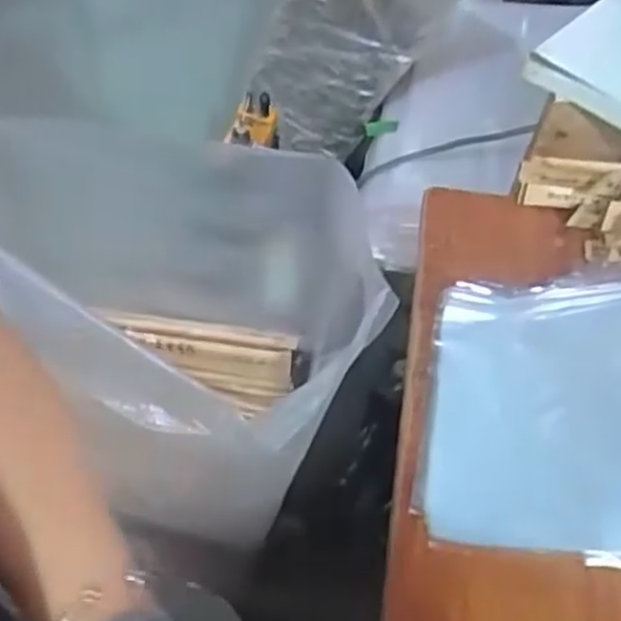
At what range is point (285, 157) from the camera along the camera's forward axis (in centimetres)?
49.6

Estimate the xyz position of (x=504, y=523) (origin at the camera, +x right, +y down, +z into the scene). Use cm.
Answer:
(12.2, 13.6, 47.3)

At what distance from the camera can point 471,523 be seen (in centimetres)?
47.7

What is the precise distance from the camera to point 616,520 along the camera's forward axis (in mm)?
460

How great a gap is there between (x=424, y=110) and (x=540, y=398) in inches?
22.36

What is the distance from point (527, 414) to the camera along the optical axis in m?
0.510

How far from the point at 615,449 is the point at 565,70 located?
0.893 feet

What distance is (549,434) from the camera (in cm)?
50.0

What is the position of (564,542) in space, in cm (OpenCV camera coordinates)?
(15.7, 14.5, 46.2)

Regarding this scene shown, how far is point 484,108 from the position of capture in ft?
3.150

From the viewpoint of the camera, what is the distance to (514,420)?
50.9 centimetres

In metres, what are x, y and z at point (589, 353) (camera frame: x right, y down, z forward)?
(0.190, 0.031, 0.520)

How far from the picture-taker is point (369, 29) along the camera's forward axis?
3.027ft

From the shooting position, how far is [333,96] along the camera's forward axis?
3.386ft
